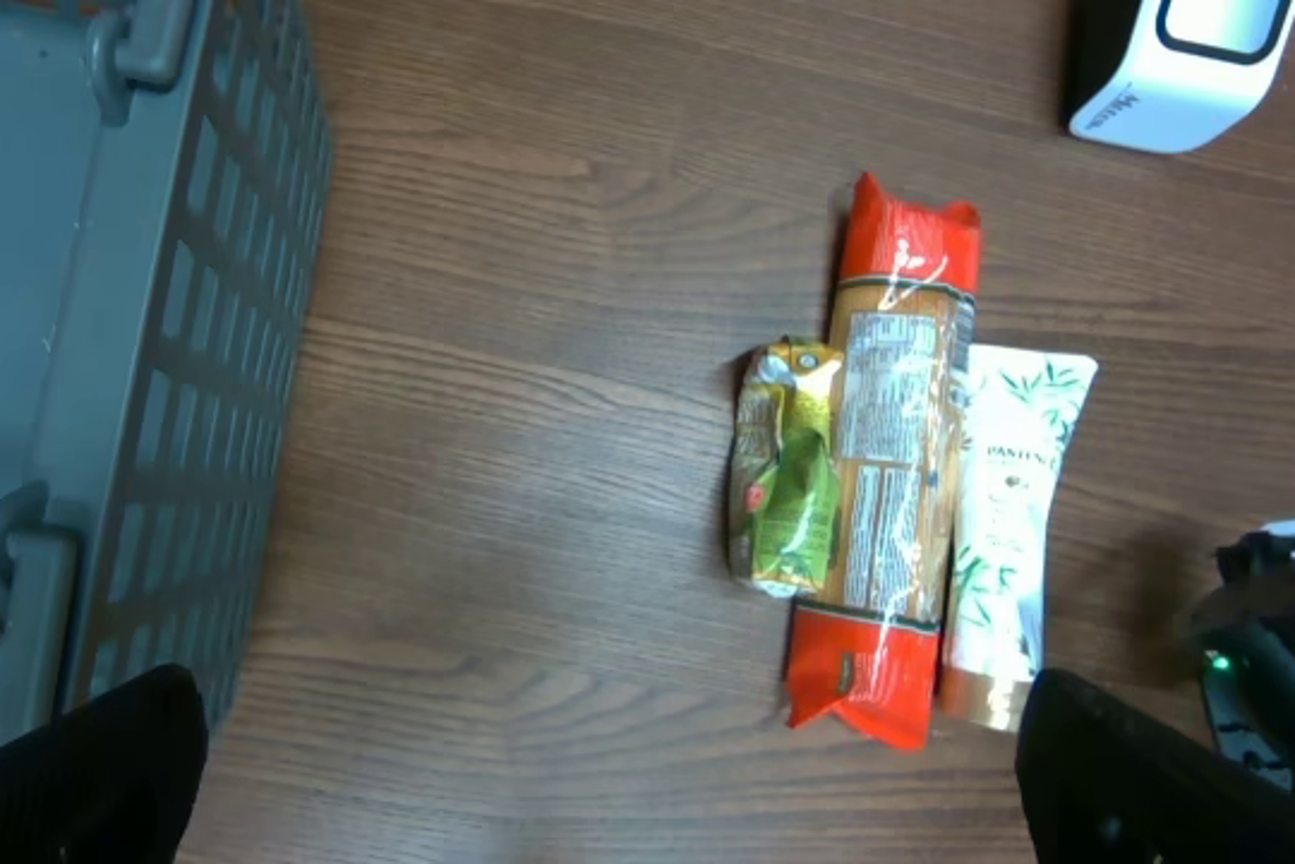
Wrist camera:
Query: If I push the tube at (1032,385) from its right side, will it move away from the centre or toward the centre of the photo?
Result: toward the centre
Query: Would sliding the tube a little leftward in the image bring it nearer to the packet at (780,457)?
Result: yes
